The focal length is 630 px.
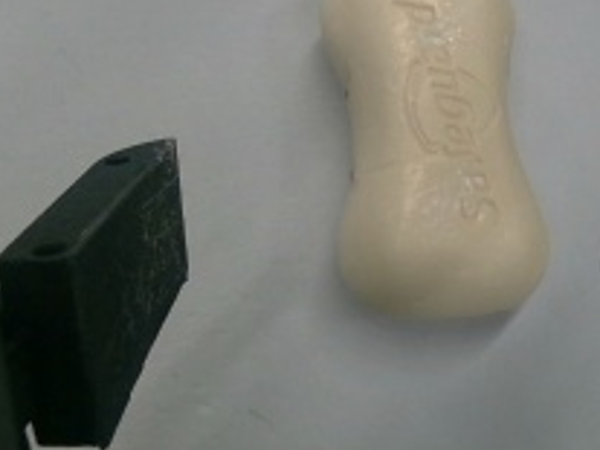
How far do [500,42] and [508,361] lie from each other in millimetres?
83

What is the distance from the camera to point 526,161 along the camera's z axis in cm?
17.5

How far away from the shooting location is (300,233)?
168 millimetres

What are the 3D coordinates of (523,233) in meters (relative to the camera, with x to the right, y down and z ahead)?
(0.051, 0.002, 0.140)

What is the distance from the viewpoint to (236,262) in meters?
0.166

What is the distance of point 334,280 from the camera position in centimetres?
16.6

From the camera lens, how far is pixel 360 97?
0.498 ft

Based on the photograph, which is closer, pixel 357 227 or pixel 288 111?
pixel 357 227

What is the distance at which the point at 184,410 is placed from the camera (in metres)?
0.159

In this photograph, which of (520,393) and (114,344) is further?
(520,393)

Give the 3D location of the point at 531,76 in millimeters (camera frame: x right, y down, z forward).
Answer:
(69, -44, 180)

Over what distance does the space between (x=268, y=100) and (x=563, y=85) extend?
88mm

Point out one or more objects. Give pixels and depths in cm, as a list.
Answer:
- soap (436, 140): 14.2 cm

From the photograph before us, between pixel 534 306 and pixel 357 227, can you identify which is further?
pixel 534 306

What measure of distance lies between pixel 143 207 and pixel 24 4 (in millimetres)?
114

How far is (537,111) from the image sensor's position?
17.8 centimetres

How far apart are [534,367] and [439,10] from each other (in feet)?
0.314

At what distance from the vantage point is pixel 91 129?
0.172 m
